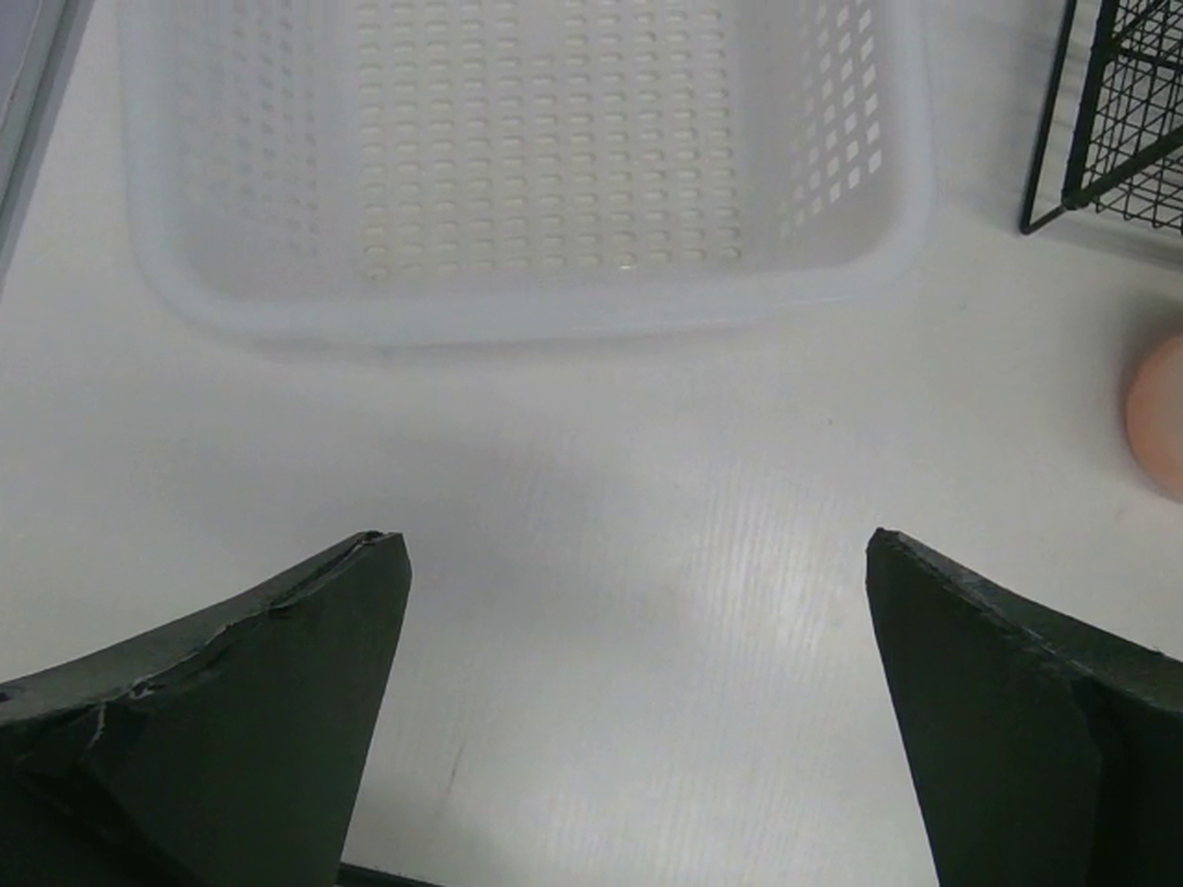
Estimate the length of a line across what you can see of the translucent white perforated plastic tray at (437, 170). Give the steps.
True span ≈ 26.4 cm
Edges: (130, 172), (932, 172)
Span in pixels = 932 - 130 = 802 px
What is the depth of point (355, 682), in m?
0.125
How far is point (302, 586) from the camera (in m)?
0.111
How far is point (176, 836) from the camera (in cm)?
7.9
